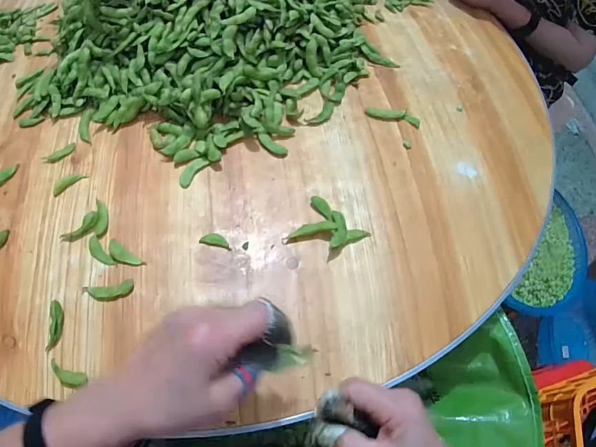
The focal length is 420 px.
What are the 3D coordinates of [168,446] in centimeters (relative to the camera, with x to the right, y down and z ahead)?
(-14.8, 25.8, 42.5)

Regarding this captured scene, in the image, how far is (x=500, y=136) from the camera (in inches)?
21.12

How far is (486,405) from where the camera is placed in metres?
0.45

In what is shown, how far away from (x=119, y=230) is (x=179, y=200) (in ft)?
0.23

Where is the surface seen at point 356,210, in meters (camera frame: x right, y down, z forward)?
(0.062, -0.015, 0.450)

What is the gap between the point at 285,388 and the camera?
352 mm

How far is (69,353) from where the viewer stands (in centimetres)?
34.1

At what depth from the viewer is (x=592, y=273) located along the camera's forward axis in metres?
1.40

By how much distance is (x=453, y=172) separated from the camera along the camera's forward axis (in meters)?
0.49

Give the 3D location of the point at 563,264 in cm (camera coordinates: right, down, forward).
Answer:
(64.6, 6.2, 87.5)

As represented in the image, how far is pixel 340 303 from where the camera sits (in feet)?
1.31

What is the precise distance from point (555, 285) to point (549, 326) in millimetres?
314

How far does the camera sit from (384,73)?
56.0cm

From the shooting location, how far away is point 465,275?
434 millimetres
